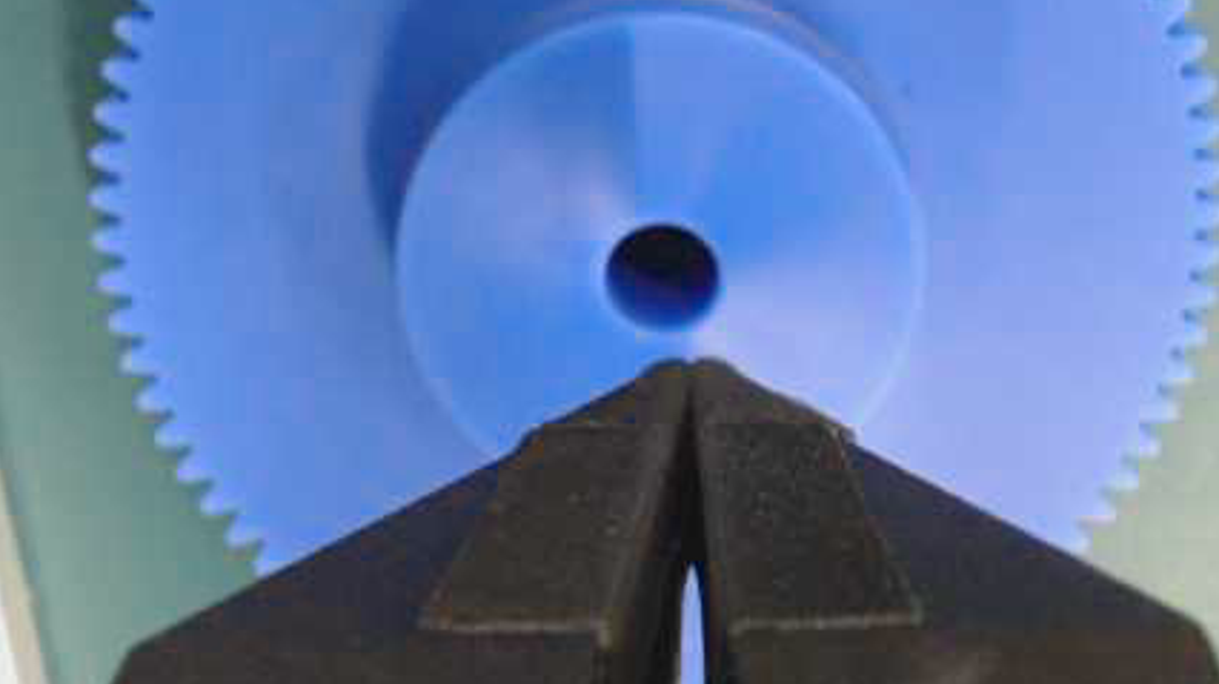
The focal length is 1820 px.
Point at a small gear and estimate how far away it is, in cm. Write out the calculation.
Position in the image: (622, 18)
Endpoints: (102, 118), (1211, 86)
Span in the image = sqrt((1211 - 102)**2 + (118 - 86)**2) = 1109 px
Physical span ~ 12.3 cm
Distance = focal length * physical span / span in the image = 1820 * 12.3 / 1109 = 20.2 cm
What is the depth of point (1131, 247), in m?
0.208
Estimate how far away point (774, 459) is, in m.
0.130
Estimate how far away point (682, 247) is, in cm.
20.5
